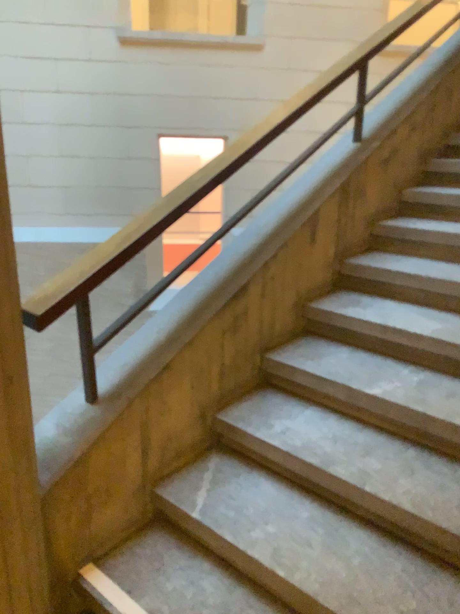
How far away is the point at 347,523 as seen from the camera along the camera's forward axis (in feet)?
5.35

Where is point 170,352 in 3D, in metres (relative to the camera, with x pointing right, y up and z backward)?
(-0.21, -0.18, -1.76)

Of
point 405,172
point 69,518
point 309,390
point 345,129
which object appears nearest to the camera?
point 69,518

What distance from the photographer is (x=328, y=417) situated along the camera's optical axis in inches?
77.5

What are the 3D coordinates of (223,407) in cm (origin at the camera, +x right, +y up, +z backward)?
(-3, -43, -202)

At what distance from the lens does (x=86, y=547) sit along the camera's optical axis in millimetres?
1623

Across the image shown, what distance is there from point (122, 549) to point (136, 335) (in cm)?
73

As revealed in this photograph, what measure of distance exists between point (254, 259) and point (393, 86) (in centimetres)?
162

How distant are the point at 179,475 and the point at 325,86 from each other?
1768 millimetres

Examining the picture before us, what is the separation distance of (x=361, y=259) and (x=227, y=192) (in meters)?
0.91

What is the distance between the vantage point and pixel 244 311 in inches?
80.0

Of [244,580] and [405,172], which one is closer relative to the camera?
[244,580]

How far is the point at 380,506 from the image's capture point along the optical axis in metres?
1.54

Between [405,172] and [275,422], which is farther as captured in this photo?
[405,172]

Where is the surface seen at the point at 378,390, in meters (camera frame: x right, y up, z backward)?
(0.55, -0.34, -1.86)

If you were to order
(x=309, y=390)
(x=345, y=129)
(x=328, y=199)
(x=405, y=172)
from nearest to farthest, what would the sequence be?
(x=309, y=390) → (x=328, y=199) → (x=345, y=129) → (x=405, y=172)

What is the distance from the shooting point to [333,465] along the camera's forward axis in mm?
1688

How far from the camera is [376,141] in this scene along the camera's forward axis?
104 inches

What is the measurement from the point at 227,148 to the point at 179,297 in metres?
0.61

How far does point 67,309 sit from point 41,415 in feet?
1.18

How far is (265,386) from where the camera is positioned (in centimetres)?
219

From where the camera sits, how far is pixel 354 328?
7.23 feet

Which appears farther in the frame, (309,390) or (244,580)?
(309,390)
